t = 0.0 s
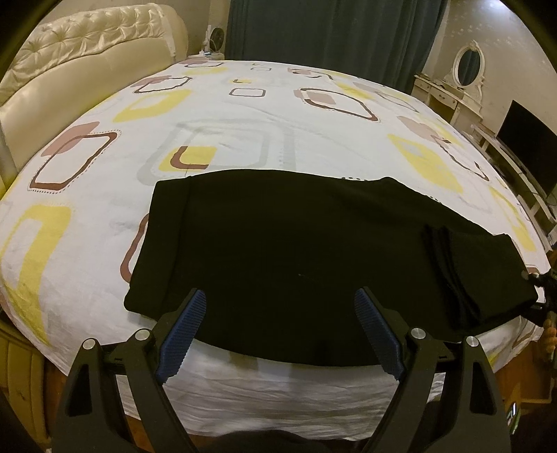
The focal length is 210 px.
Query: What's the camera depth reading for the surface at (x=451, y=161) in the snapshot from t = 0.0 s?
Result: Approx. 45.6cm.
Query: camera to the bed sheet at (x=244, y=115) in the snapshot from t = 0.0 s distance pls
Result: Approx. 41.3cm.
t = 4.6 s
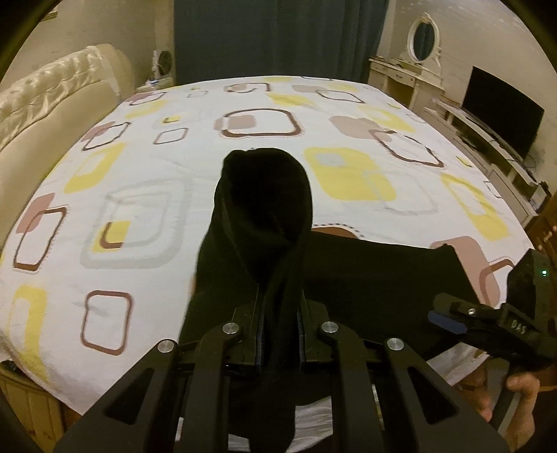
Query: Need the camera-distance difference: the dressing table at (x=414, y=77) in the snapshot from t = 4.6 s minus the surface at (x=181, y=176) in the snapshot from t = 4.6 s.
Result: Approx. 102.4cm.
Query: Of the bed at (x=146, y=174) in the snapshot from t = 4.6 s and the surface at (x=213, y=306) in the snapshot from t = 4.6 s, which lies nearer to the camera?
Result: The surface at (x=213, y=306) in the snapshot from t = 4.6 s.
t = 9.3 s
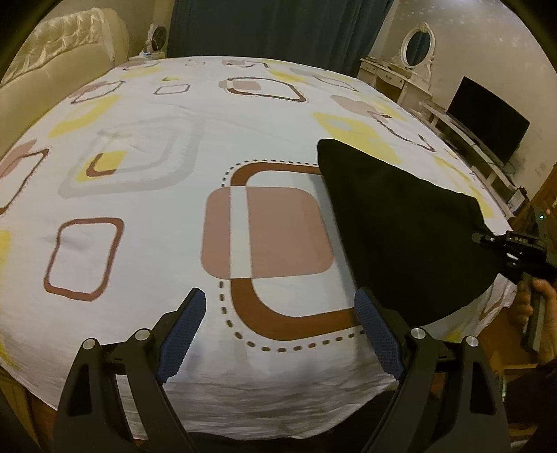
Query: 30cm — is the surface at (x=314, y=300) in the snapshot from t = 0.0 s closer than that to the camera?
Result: Yes.
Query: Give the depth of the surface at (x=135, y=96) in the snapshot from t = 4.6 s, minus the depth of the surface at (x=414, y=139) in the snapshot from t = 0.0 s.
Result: 55.0cm.
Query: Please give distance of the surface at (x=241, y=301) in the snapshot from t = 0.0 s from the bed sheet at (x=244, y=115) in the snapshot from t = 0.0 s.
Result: Approx. 40.5cm.
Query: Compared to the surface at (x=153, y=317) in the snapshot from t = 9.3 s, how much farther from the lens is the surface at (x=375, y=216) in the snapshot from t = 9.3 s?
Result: Approx. 6.2cm.
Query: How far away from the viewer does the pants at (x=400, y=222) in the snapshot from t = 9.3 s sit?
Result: Approx. 18.9cm.
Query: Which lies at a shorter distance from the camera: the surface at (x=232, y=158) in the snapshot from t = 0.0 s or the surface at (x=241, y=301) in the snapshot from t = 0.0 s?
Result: The surface at (x=241, y=301) in the snapshot from t = 0.0 s.
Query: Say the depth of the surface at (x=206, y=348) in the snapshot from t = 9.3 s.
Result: Approx. 13.2cm.
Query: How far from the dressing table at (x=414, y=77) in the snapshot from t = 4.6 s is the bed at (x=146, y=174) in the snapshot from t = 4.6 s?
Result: Approx. 246.6cm.
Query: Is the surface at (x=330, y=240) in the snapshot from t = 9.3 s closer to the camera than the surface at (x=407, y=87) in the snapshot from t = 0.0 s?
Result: Yes.
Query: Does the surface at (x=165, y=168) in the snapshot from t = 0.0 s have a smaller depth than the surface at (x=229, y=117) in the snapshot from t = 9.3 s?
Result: Yes.
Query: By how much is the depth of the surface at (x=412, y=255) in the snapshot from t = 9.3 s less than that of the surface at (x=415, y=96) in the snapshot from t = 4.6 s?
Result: 140.9cm.
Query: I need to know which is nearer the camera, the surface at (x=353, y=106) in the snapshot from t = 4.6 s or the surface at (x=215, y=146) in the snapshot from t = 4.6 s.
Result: The surface at (x=215, y=146) in the snapshot from t = 4.6 s.
